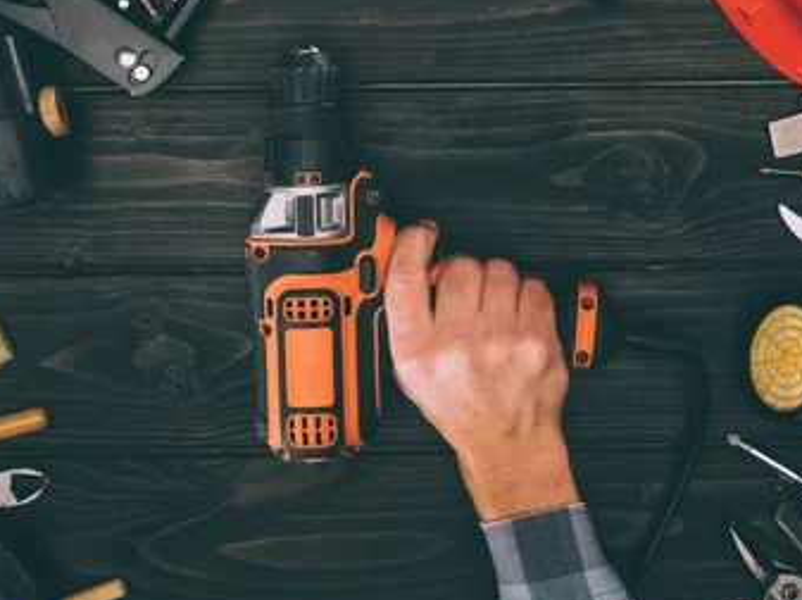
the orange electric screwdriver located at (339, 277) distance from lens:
66.2 centimeters
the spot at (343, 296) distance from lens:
66.3 centimeters
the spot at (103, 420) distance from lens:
73.5 centimeters
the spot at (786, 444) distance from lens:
73.1 centimeters
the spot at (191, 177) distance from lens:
72.6 centimeters
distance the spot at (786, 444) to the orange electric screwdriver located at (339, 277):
28.4 centimeters
